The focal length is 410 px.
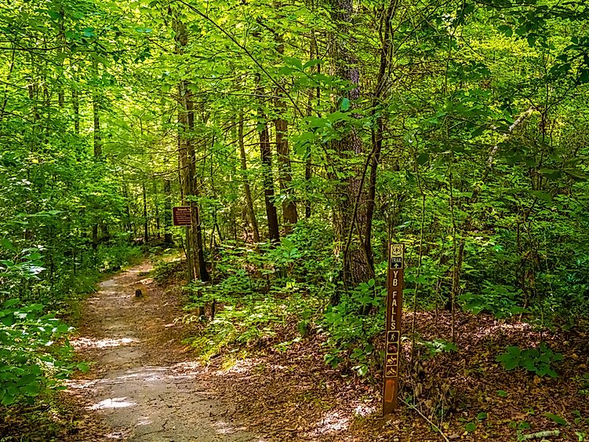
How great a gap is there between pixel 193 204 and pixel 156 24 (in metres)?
4.80

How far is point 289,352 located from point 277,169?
3.68 m

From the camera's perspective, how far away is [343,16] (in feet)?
19.2

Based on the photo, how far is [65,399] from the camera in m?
6.13

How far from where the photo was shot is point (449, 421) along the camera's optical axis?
13.6ft

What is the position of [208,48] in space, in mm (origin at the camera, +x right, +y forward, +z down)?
(-1061, 5143, -2127)

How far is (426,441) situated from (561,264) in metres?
4.72

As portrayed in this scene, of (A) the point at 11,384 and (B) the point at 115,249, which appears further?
(B) the point at 115,249

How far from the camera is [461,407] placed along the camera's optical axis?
427 centimetres

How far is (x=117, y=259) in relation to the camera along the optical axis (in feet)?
71.0

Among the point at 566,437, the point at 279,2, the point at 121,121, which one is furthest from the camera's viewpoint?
the point at 121,121

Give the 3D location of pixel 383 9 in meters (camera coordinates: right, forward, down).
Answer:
(0.96, 4.40, -2.26)

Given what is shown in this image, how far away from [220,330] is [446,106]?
23.2 feet

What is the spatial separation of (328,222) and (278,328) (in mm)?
2299

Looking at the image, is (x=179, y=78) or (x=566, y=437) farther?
(x=179, y=78)

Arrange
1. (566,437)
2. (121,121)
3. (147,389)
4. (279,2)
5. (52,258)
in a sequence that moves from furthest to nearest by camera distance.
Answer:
(52,258)
(121,121)
(147,389)
(279,2)
(566,437)

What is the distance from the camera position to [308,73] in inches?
161

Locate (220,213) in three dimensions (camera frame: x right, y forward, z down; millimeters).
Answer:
(-2238, 12681, -214)

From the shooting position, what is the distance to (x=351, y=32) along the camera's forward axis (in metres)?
4.95

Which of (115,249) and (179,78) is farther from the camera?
(115,249)

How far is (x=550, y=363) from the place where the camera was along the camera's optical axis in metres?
4.61

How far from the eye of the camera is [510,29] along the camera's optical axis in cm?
380

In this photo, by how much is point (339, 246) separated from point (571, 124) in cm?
401
